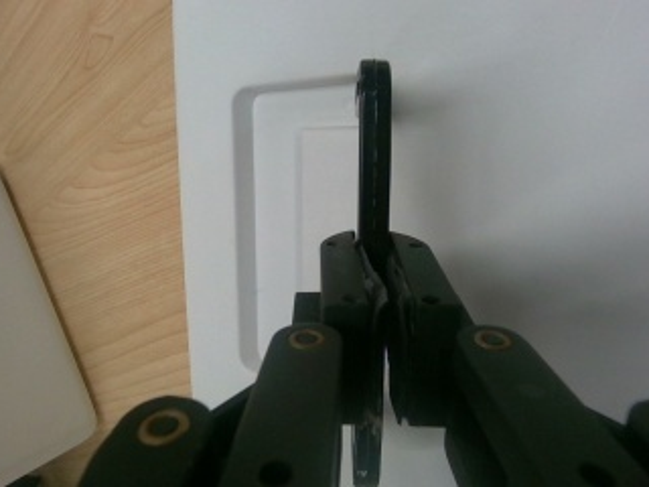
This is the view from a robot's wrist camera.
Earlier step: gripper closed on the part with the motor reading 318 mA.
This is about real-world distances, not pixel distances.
Please estimate how far the spot at (465, 216) lies from the spot at (161, 102). Answer in a sentence.

The spot at (465, 216) and the spot at (161, 102) sit about 16.6cm from each other.

Can you tell how far the spot at (203, 236) is from the camera? Answer in a sentence.

In this image, the depth of the spot at (203, 236) is roughly 18.2cm.

What distance is there between the thin black handle seen at (374, 153) and the point seen at (562, 153)? Answer in a sentence.

In the real scene, the thin black handle seen at (374, 153) and the point seen at (562, 153) are separated by 6.1cm, point to point.

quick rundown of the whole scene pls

A black two-jaw gripper is pinching a slim black object upright in the frame. Behind it is a large white panel with a recessed rectangular outline. Part of another pale, round-cornered item shows at the left edge.

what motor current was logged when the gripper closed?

The logged motor current was 318 mA.

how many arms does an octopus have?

eight

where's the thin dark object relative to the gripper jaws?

It is held between the two gripper jaws.

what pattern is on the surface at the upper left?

light wood grain

